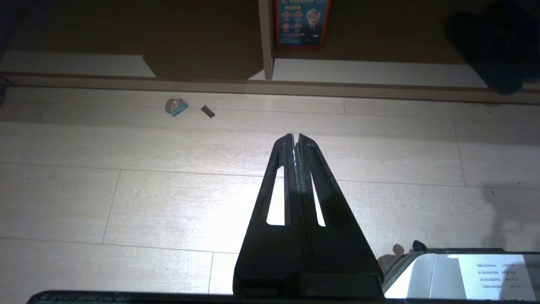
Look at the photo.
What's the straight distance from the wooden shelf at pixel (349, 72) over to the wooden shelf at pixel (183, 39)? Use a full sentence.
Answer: The segment joining the wooden shelf at pixel (349, 72) and the wooden shelf at pixel (183, 39) has a length of 48.8 cm.
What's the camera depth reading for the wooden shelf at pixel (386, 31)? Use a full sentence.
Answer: The estimated depth of the wooden shelf at pixel (386, 31) from the camera is 78.6 cm.
